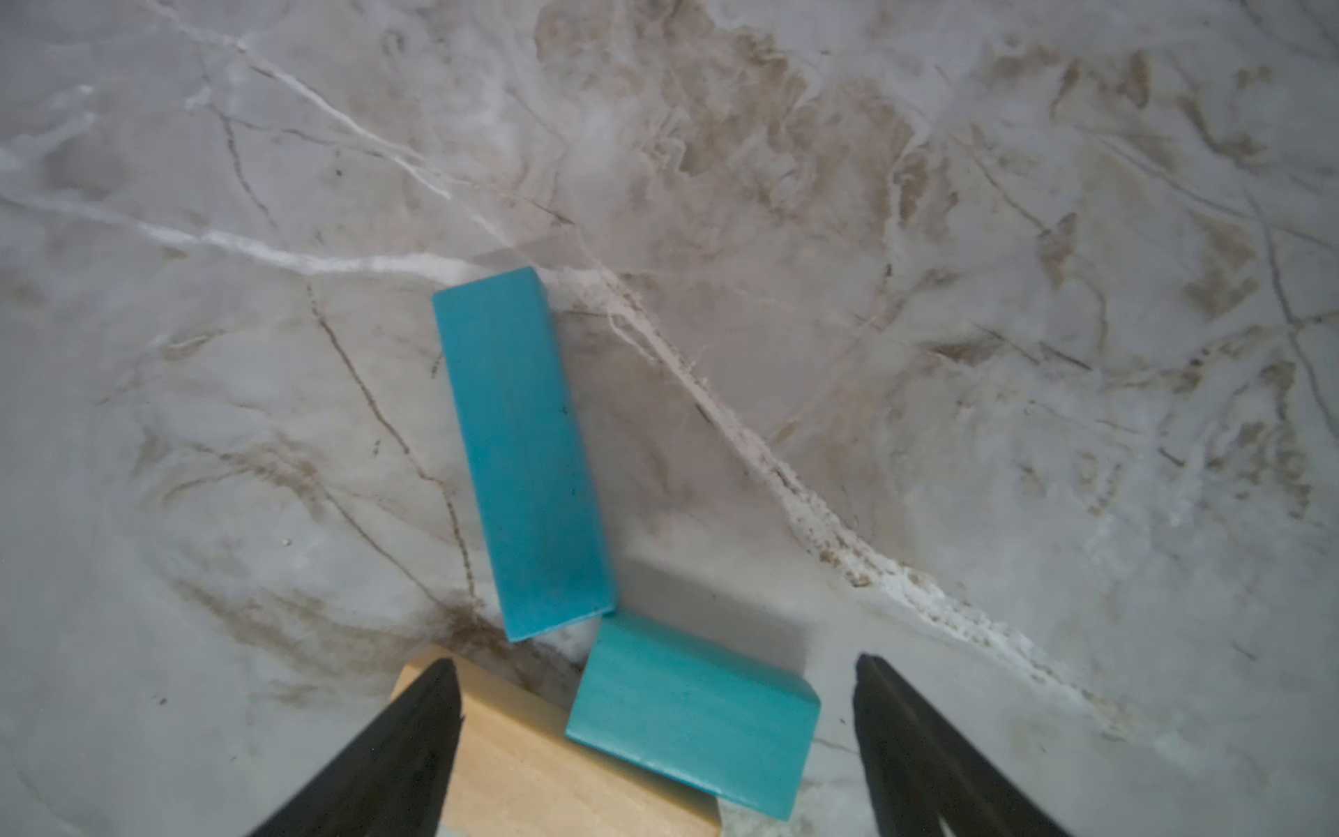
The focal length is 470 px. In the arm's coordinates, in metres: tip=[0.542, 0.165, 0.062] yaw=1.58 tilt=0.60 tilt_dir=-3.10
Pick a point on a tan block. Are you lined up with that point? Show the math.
Tan block: at (520, 762)
Spot straight below the gripper: (665, 640)
Gap right in the picture: about -0.036 m
Gap up in the picture: about -0.027 m
Picture right, in the arm's axes = (cos(yaw), sin(yaw)) = (cos(1.58), sin(1.58)) = (-0.009, 1.000)
Picture up, in the arm's axes = (-sin(yaw), cos(yaw)) = (-1.000, -0.009)
Move = gap right * picture right + gap up * picture up = -0.036 * (-0.009, 1.000) + (-0.027) * (-1.000, -0.009) = (0.027, -0.036) m
Target = tip + move = (0.542, 0.165) + (0.027, -0.036) = (0.569, 0.129) m
Length of the move = sqrt(0.027^2 + (-0.036)^2) = 0.045 m
Lined up (within 0.02 m)? 0.045 >= 0.02, so no
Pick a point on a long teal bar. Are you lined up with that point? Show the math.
Long teal bar: at (520, 457)
Spot straight below the gripper: (665, 640)
Gap right in the picture: about -0.039 m
Gap up in the picture: about 0.044 m
Picture right, in the arm's axes = (cos(yaw), sin(yaw)) = (cos(1.58), sin(1.58)) = (-0.009, 1.000)
Picture up, in the arm's axes = (-sin(yaw), cos(yaw)) = (-1.000, -0.009)
Move = gap right * picture right + gap up * picture up = -0.039 * (-0.009, 1.000) + 0.044 * (-1.000, -0.009) = (-0.044, -0.039) m
Target = tip + move = (0.542, 0.165) + (-0.044, -0.039) = (0.498, 0.126) m
Length of the move = sqrt((-0.044)^2 + (-0.039)^2) = 0.059 m
Lined up (within 0.02 m)? 0.059 >= 0.02, so no
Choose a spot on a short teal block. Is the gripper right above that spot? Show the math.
Short teal block: at (693, 724)
Spot straight below the gripper: (665, 640)
Gap right in the picture: about 0.007 m
Gap up in the picture: about -0.018 m
Picture right, in the arm's axes = (cos(yaw), sin(yaw)) = (cos(1.58), sin(1.58)) = (-0.009, 1.000)
Picture up, in the arm's axes = (-sin(yaw), cos(yaw)) = (-1.000, -0.009)
Move = gap right * picture right + gap up * picture up = 0.007 * (-0.009, 1.000) + (-0.018) * (-1.000, -0.009) = (0.018, 0.007) m
Target = tip + move = (0.542, 0.165) + (0.018, 0.007) = (0.560, 0.172) m
Length of the move = sqrt(0.018^2 + 0.007^2) = 0.019 m
Lined up (within 0.02 m)? 0.019 < 0.02, so yes
